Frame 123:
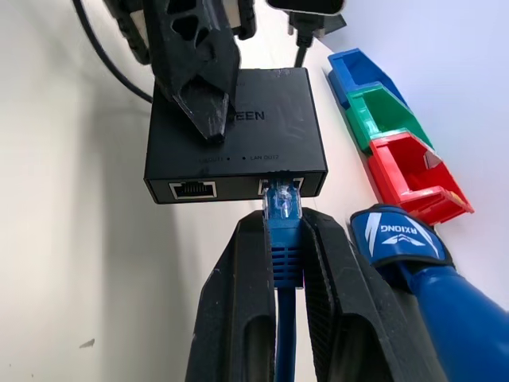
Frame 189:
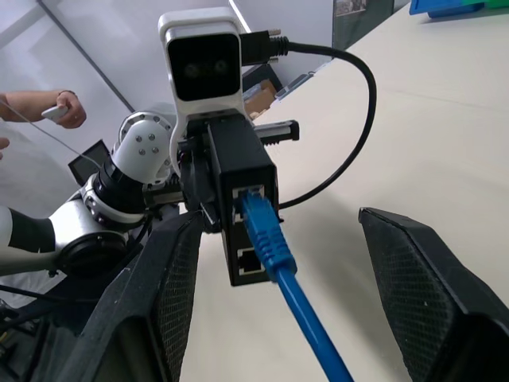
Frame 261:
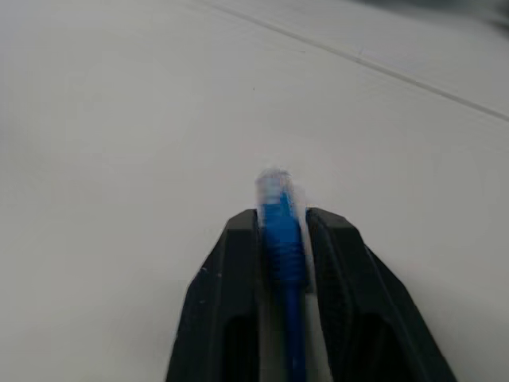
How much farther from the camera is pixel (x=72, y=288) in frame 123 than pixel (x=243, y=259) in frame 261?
0.070m

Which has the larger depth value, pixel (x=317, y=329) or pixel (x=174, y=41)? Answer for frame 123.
pixel (x=174, y=41)

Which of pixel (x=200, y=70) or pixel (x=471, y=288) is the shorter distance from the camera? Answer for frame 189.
pixel (x=471, y=288)

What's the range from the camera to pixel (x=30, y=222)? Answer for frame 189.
0.294m

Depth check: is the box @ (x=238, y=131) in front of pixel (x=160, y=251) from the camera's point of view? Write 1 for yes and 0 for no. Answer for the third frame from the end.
1

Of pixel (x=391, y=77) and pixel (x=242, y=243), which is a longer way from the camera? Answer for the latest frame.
pixel (x=391, y=77)

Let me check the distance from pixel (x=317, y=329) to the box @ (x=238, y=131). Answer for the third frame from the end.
0.066m

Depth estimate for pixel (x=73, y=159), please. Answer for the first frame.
0.173m

